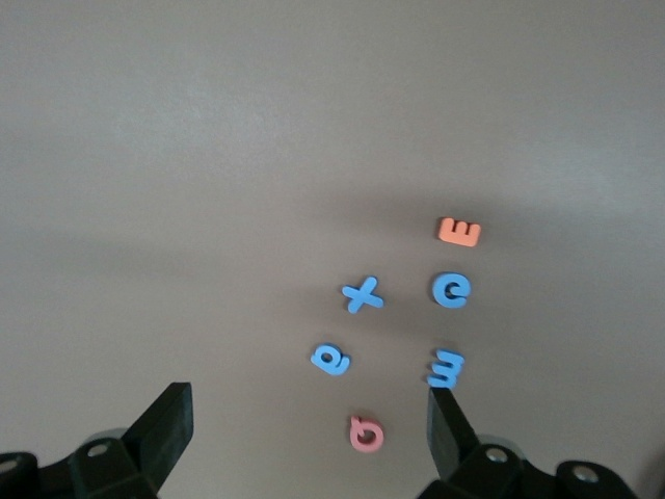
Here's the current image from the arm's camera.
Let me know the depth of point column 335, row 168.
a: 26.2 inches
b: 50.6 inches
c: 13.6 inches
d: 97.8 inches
c
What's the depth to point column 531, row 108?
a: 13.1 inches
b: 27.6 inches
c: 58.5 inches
a
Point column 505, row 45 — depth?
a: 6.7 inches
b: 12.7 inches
b
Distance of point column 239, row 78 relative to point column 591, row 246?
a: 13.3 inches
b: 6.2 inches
a
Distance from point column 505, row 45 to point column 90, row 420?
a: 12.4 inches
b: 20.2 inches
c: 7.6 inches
b
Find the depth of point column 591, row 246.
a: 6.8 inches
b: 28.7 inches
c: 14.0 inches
c
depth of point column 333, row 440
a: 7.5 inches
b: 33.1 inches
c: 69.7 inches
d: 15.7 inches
d
